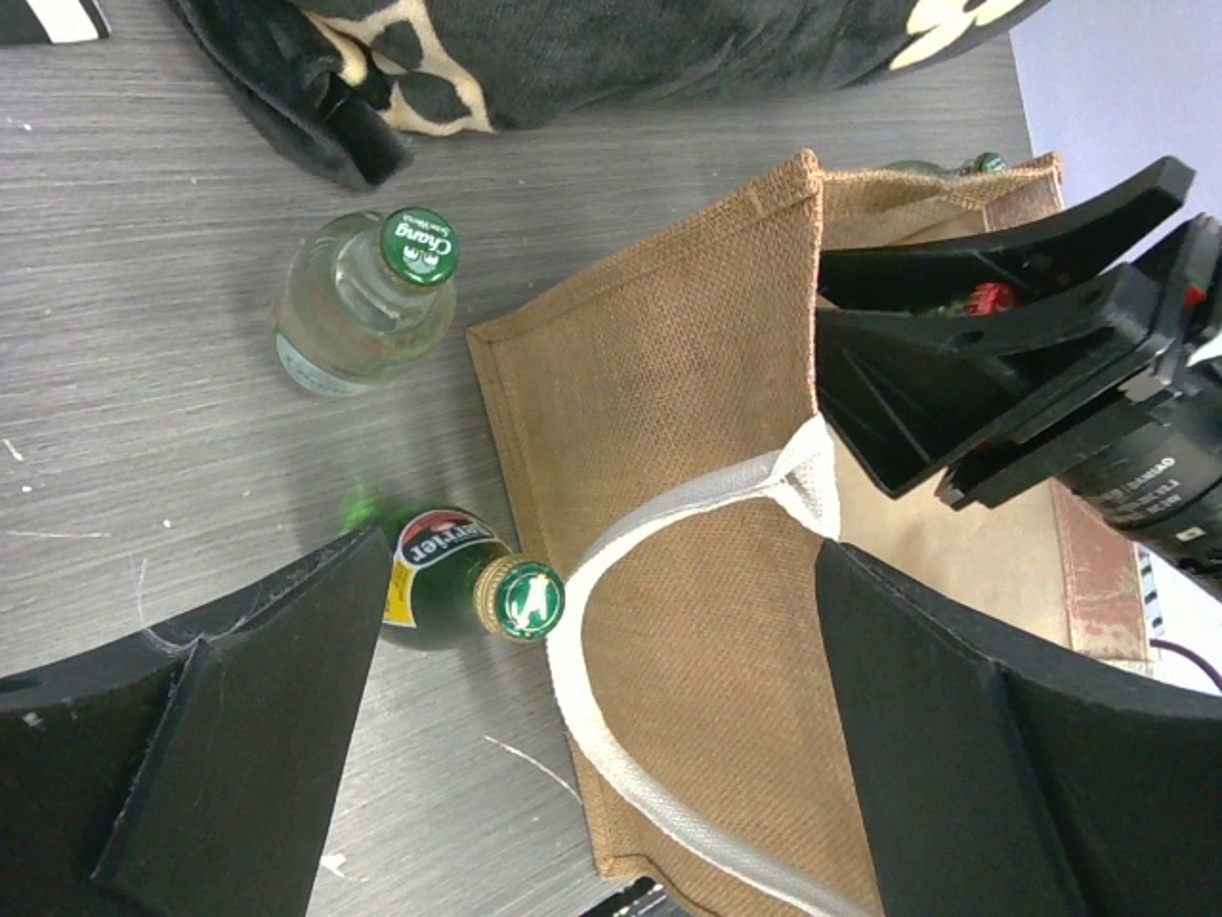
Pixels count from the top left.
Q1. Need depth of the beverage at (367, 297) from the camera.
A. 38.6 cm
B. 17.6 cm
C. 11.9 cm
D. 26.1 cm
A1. D. 26.1 cm

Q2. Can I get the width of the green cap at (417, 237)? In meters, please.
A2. 0.025 m

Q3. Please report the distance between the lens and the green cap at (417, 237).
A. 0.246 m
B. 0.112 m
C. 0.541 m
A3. A. 0.246 m

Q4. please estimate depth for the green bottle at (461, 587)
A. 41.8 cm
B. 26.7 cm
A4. B. 26.7 cm

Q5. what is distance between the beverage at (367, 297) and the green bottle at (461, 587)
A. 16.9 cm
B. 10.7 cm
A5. B. 10.7 cm

